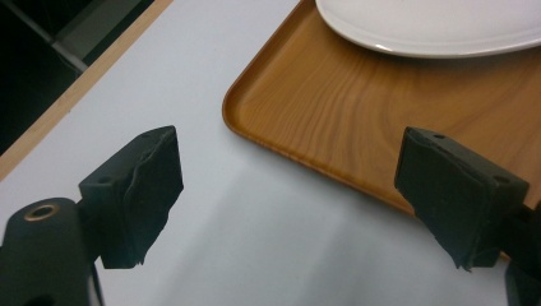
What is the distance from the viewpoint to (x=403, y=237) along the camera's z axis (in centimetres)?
13.3

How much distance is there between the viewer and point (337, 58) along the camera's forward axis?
203 mm

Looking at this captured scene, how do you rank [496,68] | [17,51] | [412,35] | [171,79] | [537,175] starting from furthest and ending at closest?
1. [17,51]
2. [171,79]
3. [412,35]
4. [496,68]
5. [537,175]

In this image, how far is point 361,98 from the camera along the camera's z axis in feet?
0.579

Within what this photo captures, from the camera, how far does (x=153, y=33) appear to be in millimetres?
341

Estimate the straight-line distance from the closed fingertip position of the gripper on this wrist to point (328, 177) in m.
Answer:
0.056

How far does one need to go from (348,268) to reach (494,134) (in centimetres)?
9.9

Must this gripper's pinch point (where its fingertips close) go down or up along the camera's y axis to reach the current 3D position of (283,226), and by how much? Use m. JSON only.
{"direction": "down", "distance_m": 0.035}

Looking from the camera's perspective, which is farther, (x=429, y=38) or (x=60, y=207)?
(x=429, y=38)

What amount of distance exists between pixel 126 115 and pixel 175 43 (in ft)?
0.329

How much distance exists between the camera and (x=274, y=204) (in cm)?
16.5

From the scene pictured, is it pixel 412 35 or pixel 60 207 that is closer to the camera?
pixel 60 207

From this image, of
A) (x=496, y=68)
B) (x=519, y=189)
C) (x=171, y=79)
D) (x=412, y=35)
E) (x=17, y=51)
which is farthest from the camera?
(x=17, y=51)

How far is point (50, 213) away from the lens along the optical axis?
64mm

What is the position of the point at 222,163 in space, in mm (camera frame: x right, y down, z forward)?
(-33, 8, 194)

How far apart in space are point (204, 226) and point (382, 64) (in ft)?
0.517

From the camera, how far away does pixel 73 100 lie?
324 mm

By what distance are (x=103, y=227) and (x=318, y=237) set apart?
107mm

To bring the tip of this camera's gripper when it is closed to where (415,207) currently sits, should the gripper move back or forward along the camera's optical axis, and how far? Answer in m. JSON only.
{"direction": "back", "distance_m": 0.021}

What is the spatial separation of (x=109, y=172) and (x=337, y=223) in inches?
4.48

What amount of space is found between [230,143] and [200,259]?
0.265 ft

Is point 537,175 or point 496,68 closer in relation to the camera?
point 537,175

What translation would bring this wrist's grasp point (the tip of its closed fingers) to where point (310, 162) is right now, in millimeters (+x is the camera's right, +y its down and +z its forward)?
(14, -1, 52)

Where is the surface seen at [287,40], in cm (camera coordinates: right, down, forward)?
(1.6, -9.5, 23.3)

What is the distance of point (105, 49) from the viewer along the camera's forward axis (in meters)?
1.400

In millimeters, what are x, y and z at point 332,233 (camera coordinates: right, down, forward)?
(33, 43, 145)

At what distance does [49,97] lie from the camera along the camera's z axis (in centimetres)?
127.9
